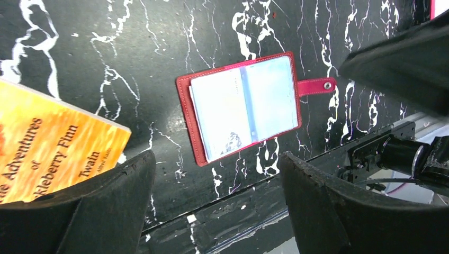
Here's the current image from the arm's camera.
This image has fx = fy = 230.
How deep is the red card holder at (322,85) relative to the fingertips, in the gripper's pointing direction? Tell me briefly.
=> 0.163 m in the pointing direction.
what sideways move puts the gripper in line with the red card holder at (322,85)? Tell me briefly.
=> From here, 0.141 m right.
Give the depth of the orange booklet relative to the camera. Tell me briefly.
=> 0.187 m, roughly.
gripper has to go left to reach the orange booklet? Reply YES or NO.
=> YES
